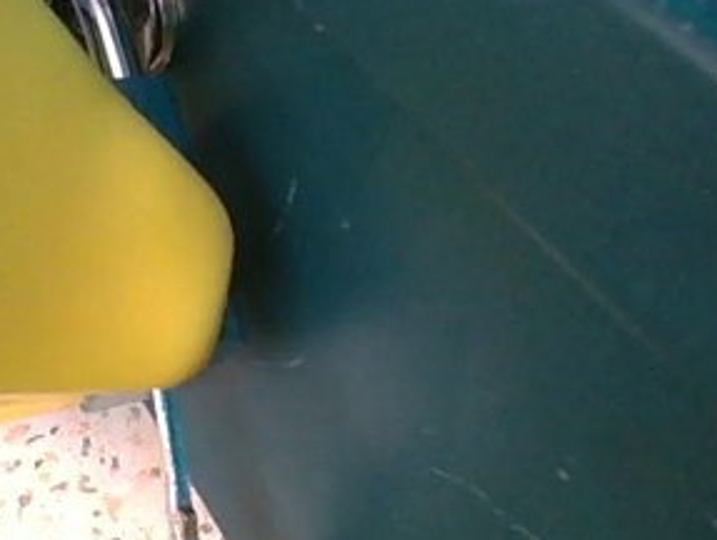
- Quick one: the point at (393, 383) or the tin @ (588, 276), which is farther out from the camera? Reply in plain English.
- Of the tin @ (588, 276) and the point at (393, 383), the more distant from the viewpoint is the point at (393, 383).
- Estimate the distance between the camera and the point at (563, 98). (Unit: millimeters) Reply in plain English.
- The distance between the lens and the point at (563, 98) is 54mm.
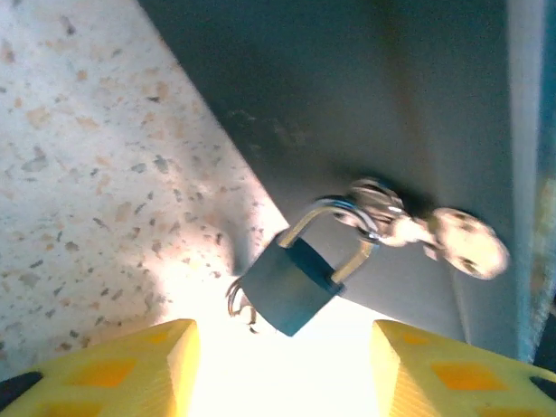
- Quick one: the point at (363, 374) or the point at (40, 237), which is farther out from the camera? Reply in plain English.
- Of the point at (40, 237) and the point at (363, 374), the more distant from the viewpoint is the point at (363, 374).
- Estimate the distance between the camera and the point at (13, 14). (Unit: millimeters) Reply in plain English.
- The distance between the lens and the point at (13, 14) is 63mm.
